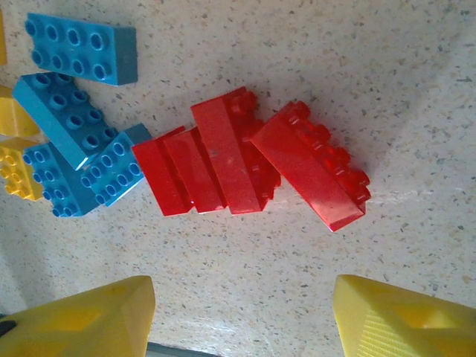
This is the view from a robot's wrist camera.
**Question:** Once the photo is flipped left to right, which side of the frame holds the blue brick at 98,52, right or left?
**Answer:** right

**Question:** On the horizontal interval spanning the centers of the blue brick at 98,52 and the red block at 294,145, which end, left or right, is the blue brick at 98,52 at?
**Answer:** left

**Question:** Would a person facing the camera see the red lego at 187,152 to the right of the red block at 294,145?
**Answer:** yes

